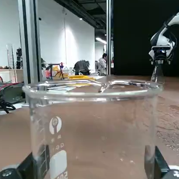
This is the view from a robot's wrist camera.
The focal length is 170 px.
1. Is point (111, 154) located more distant from the camera compared to point (143, 8)?
no
2. From the viewpoint of this shot, is point (42, 125) under 3 inches away?
no
3. Which sits in front relative to the camera, point (102, 177) or point (165, 136)?
Point (102, 177) is the nearer one.
4. Need to know the nearer one: point (112, 153) or point (153, 42).
Point (112, 153) is the nearer one.
